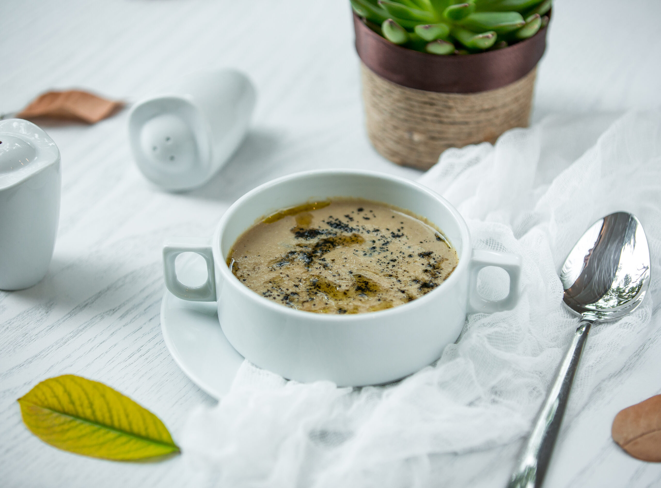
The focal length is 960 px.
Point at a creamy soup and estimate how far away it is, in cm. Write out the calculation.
Pixel: (342, 256)
Opposite edges: (227, 258), (455, 256)
Apparent size = √((455 − 227)² + (258 − 256)²) = 228 px
Physical size ≈ 10.3 cm
Distance = focal length × physical size ÷ apparent size = 960 × 10.3 ÷ 228 = 43.4 cm
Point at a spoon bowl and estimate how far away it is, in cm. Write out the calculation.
Pixel: (607, 268)
Opposite edges: (586, 317), (630, 214)
Apparent size = √((630 − 586)² + (317 − 214)²) = 112 px
Physical size ≈ 5.2 cm
Distance = focal length × physical size ÷ apparent size = 960 × 5.2 ÷ 112 = 44.6 cm
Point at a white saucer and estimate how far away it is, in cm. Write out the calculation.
Pixel: (197, 335)
Opposite edges: (178, 258), (219, 398)
Apparent size = √((219 − 178)² + (398 − 258)²) = 146 px
Physical size ≈ 6.2 cm
Distance = focal length × physical size ÷ apparent size = 960 × 6.2 ÷ 146 = 40.8 cm
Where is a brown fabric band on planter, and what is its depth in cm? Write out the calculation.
Pixel: (447, 65)
Opposite edges: (360, 58), (536, 65)
Apparent size = √((536 − 360)² + (65 − 58)²) = 176 px
Physical size ≈ 9.1 cm
Distance = focal length × physical size ÷ apparent size = 960 × 9.1 ÷ 176 = 49.6 cm
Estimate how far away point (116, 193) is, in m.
0.54
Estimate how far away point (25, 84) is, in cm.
63.2
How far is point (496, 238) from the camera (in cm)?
45.6
